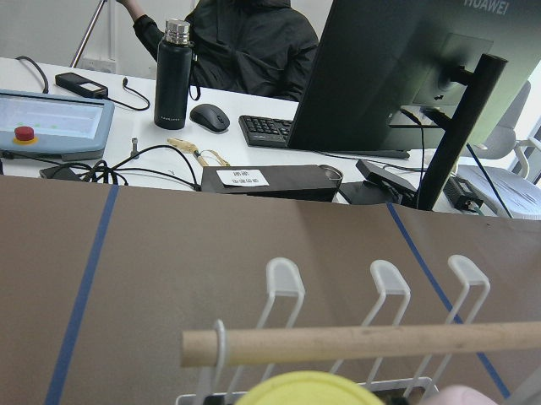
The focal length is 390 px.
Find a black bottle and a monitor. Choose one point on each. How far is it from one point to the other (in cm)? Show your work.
Black bottle: pixel (175, 54), depth ≈ 79.5 cm
Monitor: pixel (387, 56), depth ≈ 58.4 cm
Difference in the image plane ≈ 37.8 cm
Depth difference = 79.5 - 58.4 = 21.1 cm
Straight-line distance = sqrt(difference in the image plane^2 + depth difference^2) = sqrt(37.8^2 + 21.1^2) = 43.3 cm
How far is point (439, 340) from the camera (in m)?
0.183
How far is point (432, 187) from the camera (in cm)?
69.9
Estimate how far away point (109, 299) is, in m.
0.364
